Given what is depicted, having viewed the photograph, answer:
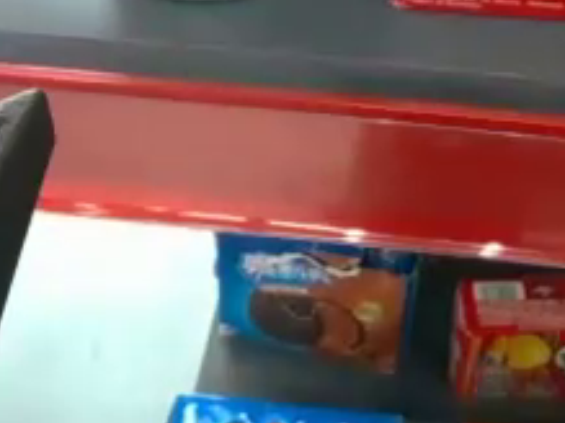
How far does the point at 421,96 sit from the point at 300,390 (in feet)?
1.328

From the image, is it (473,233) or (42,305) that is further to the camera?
(42,305)

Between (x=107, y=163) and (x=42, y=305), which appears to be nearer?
(x=107, y=163)

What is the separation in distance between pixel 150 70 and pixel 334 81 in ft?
0.160

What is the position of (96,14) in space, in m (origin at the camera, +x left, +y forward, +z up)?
(0.051, 0.231, 0.054)

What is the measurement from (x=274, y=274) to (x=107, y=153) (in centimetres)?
34.5

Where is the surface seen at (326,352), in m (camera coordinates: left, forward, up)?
(-0.031, 0.597, -0.098)

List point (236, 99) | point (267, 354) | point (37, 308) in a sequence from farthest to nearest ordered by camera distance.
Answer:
point (37, 308) > point (267, 354) > point (236, 99)

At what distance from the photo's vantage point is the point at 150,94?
219mm

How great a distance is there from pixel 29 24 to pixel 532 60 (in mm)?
133

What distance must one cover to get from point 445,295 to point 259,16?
0.388 metres

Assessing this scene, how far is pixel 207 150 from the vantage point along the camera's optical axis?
224 mm

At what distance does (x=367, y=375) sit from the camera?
1.950 ft

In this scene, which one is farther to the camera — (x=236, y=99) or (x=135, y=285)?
(x=135, y=285)

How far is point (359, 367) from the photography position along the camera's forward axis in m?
0.597

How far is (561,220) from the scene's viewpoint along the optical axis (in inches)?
8.58

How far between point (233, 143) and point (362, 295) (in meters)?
0.350

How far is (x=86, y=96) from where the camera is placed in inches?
8.75

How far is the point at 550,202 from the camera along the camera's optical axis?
216 millimetres

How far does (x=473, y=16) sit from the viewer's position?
225 millimetres

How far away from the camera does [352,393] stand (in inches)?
23.13

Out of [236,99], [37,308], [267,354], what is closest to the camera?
[236,99]

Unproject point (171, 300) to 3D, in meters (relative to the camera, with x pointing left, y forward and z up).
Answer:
(0.151, 1.173, -0.121)
